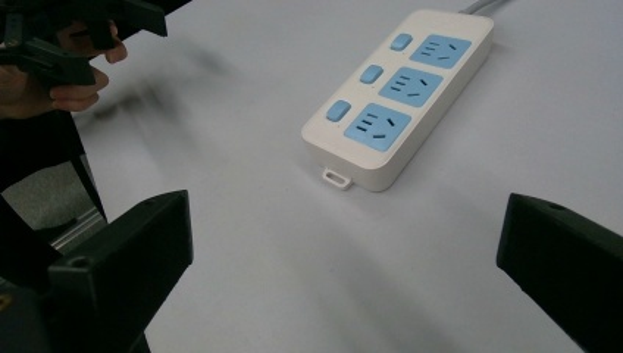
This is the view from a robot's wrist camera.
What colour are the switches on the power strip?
The switches are light blue.

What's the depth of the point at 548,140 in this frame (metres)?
Its depth is about 0.204 m.

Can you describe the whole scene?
A power strip with a row of outlets and switches lies on a pale, plain table, with its cord running off the top of the view. Dark gripper jaws come in at the lower left and right edges. At the upper left, a person's hand holds a black object.

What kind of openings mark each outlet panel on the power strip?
Each panel has a group of narrow dark slots, some of them slanted.

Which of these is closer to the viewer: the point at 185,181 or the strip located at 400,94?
The strip located at 400,94 is nearer the lens.

